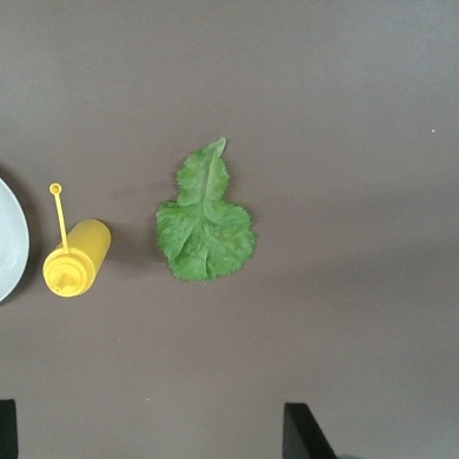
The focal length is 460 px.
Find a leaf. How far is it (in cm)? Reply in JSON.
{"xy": [206, 234], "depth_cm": 53.5}
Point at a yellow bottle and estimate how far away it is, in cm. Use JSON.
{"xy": [72, 264], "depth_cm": 40.4}
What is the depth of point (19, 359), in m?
0.59
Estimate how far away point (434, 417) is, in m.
0.62
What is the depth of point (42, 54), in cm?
49.8
